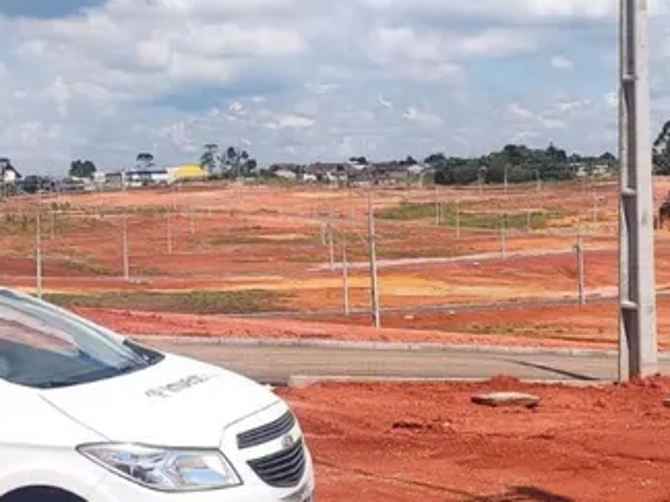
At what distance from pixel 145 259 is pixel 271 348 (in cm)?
5462

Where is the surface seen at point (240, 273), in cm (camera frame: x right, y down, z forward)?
(-466, 112, 6710)

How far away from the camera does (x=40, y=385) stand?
6315 mm

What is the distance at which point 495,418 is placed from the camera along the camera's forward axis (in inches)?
490

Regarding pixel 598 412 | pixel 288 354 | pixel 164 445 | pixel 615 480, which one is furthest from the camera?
pixel 288 354

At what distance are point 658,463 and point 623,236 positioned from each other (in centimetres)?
620

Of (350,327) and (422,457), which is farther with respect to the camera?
(350,327)

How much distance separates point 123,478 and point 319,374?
39.5ft

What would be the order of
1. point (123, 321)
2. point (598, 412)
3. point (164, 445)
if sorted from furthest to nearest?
point (123, 321), point (598, 412), point (164, 445)

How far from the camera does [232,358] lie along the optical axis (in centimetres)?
2054

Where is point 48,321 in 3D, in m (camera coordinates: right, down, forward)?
(-1.56, 0.38, 7.35)

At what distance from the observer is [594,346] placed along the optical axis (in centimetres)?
2964

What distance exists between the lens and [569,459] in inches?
396

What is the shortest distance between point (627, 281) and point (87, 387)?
1034cm

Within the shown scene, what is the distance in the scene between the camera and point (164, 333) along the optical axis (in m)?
24.6

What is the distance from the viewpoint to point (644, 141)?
15426 millimetres

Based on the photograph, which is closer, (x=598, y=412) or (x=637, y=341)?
(x=598, y=412)

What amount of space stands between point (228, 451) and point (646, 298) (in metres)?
10.1

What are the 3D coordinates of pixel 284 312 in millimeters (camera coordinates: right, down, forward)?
(-1686, 2047, 45054)

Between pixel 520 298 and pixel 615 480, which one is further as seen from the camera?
pixel 520 298

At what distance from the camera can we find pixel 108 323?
26.2 m

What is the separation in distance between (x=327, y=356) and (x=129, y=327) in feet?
18.3

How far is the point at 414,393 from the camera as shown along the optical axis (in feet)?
47.9
